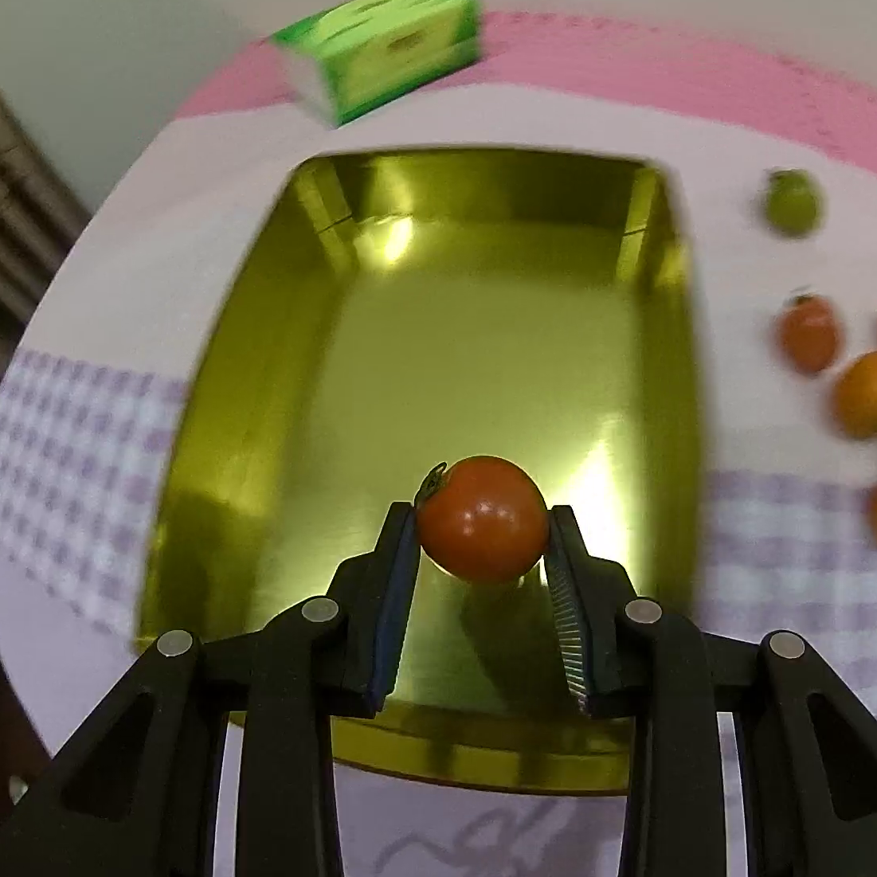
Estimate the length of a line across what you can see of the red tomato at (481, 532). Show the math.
Physical size ≈ 3.2 cm
Edge pixels: (478, 455), (484, 584)
Size in the image = sqrt((484 - 478)^2 + (584 - 455)^2) = 129 px
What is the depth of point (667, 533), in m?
0.161
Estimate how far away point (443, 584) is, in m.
0.167
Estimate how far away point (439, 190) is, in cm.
22.0
